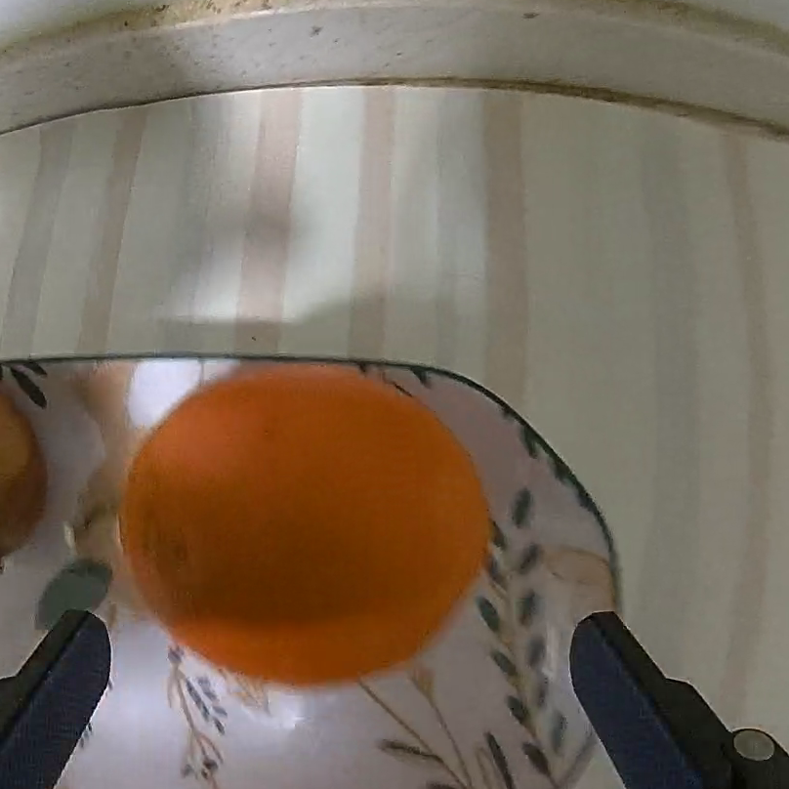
The way the orange at pixel 304,519 must go, vertically in the frame, to land at the plate at pixel 304,783 is down.
toward the plate at pixel 304,783, the camera-relative depth direction for the orange at pixel 304,519: farther
